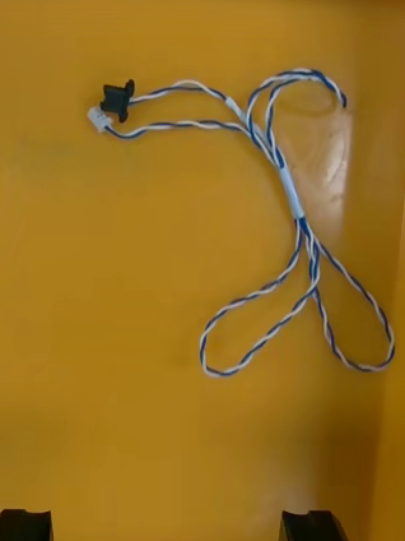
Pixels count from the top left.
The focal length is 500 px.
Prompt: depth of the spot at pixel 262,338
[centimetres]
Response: That's 20.3 centimetres.

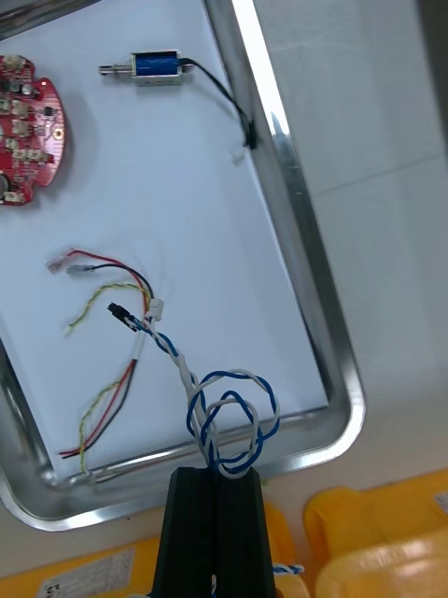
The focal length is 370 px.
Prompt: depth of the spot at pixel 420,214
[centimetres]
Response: That's 24.5 centimetres.

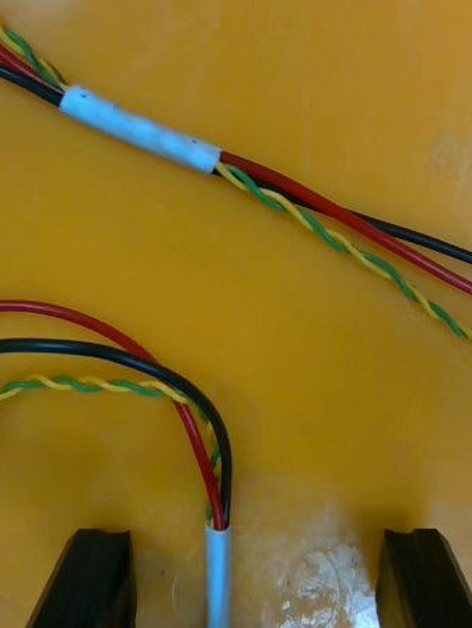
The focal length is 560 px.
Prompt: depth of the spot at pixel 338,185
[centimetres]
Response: That's 8.7 centimetres.

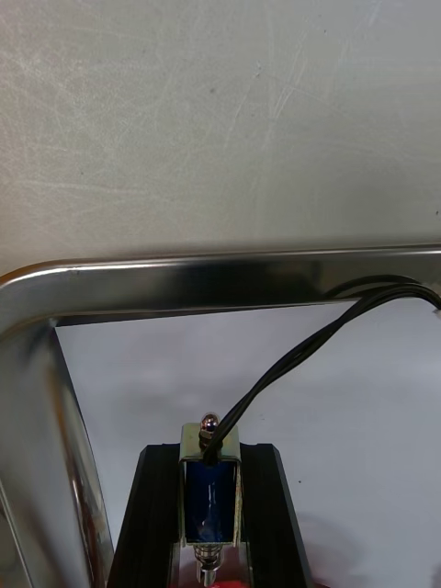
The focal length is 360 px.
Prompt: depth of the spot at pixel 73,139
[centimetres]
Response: That's 9.5 centimetres.

